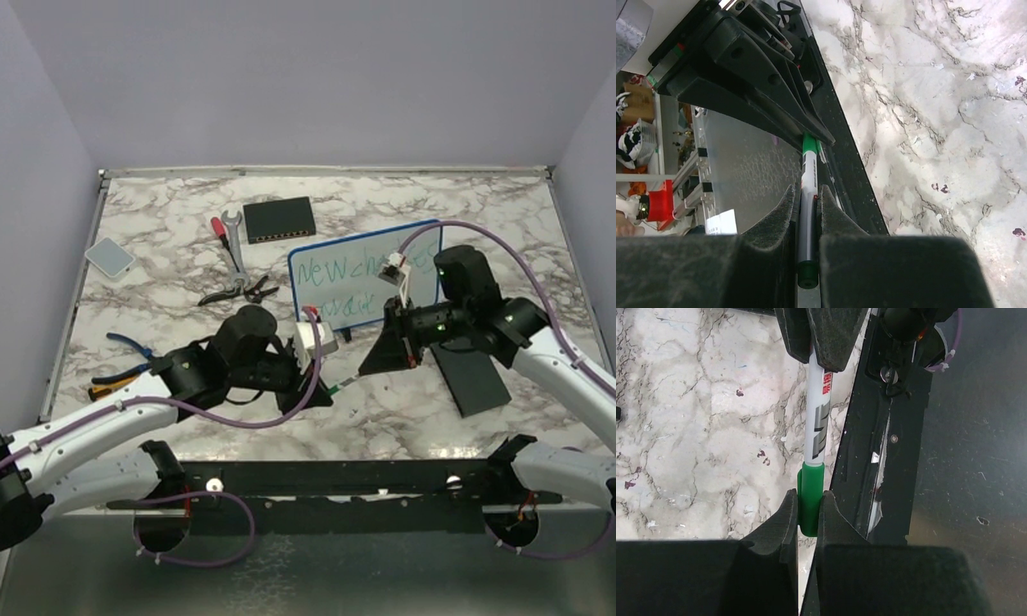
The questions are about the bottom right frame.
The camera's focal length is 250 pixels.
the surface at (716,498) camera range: 0.276 metres
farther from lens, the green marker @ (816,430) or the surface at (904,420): The surface at (904,420)
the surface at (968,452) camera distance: 0.409 metres
